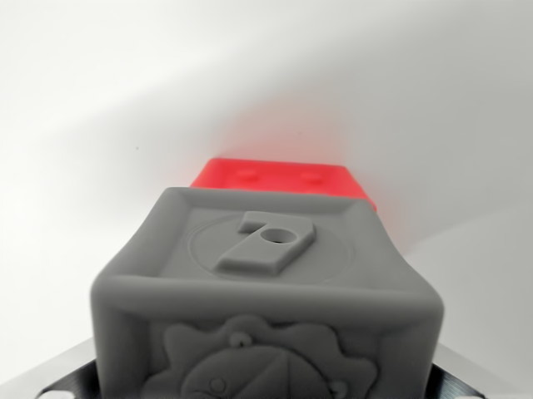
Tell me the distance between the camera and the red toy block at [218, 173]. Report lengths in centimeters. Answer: Somewhere near 15.2 cm.
